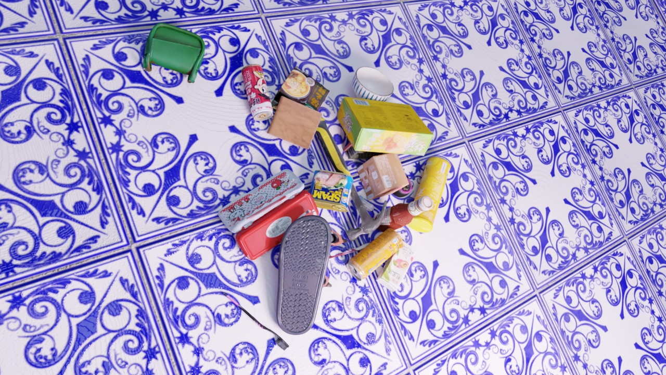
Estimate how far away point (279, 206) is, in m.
1.052
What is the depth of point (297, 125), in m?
1.192
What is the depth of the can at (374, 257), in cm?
117.6
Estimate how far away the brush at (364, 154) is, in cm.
128.5
